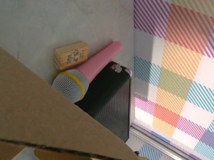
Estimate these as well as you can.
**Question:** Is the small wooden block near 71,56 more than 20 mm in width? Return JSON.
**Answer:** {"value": true}

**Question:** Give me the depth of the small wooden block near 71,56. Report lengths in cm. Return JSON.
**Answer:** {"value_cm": 31.5}

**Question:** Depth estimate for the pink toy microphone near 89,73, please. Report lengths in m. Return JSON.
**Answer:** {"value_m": 0.344}

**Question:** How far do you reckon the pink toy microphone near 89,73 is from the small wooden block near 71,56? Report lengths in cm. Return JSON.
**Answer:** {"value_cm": 4.4}

